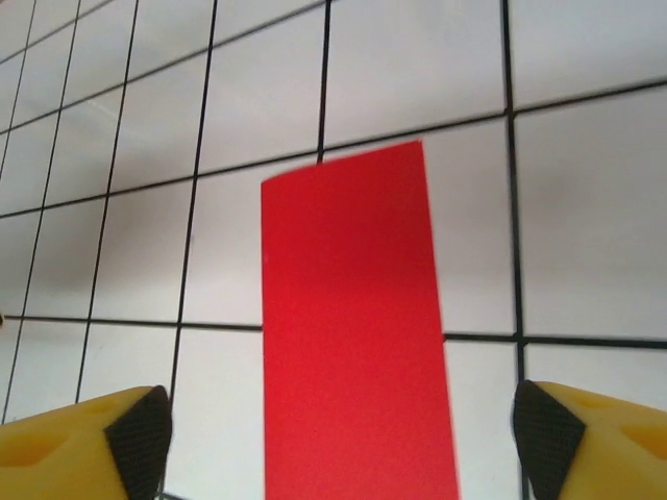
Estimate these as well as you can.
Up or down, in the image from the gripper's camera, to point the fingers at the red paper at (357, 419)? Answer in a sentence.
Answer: In this camera frame, the fingers aim at the red paper at (357, 419) once they move down.
